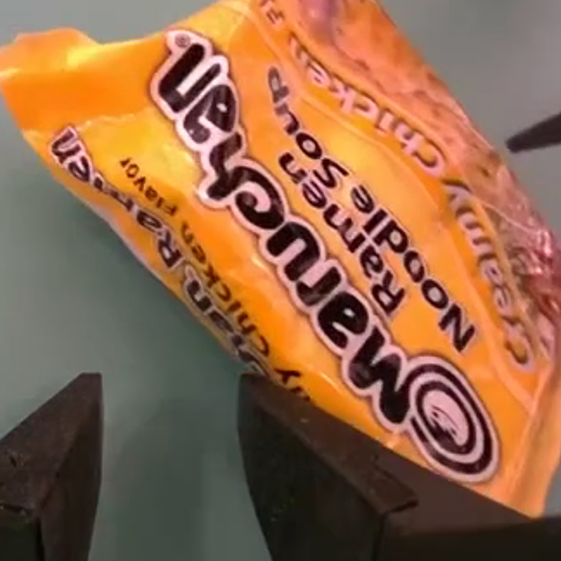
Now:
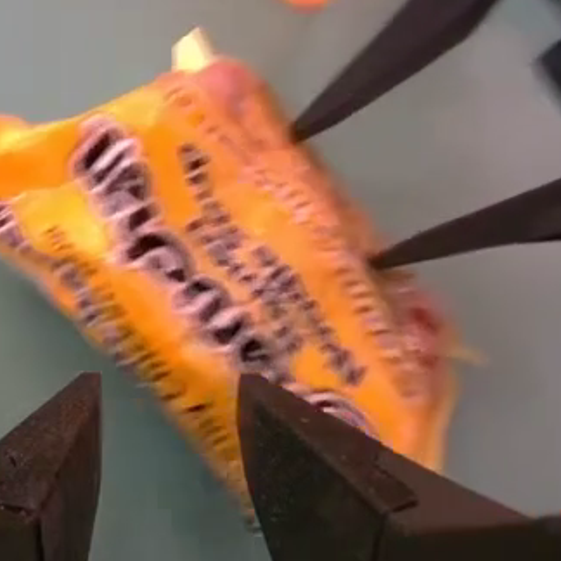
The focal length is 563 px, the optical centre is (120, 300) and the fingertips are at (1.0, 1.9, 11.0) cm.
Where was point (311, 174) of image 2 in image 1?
[420, 99]
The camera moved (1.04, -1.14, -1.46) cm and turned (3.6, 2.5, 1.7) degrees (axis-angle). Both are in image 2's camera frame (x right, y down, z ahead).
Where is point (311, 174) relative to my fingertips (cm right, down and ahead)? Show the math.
In image 1: (420, 99)
Lens distortion: small
With the camera's turn undone = (420, 99) rotated by (-3.6, -2.5, -1.7) degrees = (378, 134)
Disparity in x = 378 - 311 = 67 px
Pixels from centre = 378 - 120 = 258 px
Depth = (focal length × move right - pixels from centre × move ahead) / disparity = (563 × 1.04 - 258 × (-1.46)) / 67 = (585.52 - (-376.68)) / 67 = 962.2 / 67 = 14.4 cm
Right of the camera = (x - centre x) × depth / focal length = (311 - 120) × 14.4 / 563 = 4.9 cm
Down from the camera = (y - centre y) × depth / focal length = (174 - 300) × 14.4 / 563 = -3.2 cm
Offset = (right, down, depth) - fingertips = (4.9, -3.2, 14.4) - (1.0, 1.9, 11.0) = (3.9, -5.1, 3.4) cm
If I closed now, would that point be between the fingertips? no
